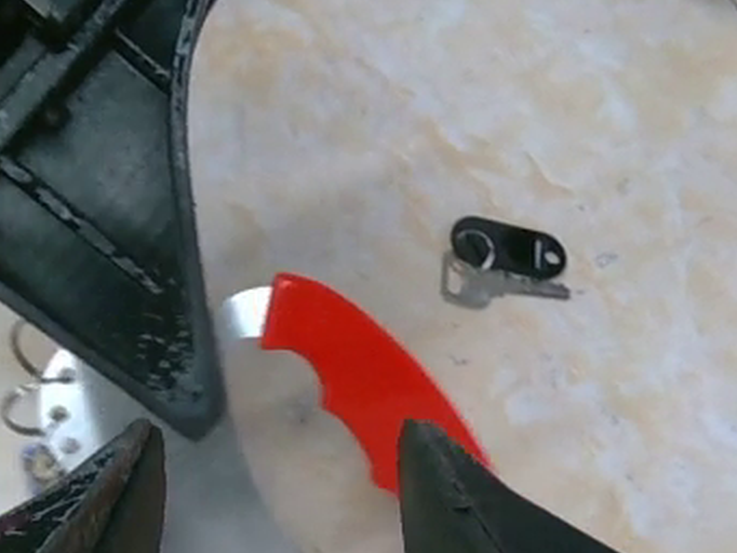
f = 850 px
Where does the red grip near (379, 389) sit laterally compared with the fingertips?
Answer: Looks like 2.2 centimeters right.
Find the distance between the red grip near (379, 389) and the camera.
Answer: The camera is 21.9 centimeters from the red grip near (379, 389).
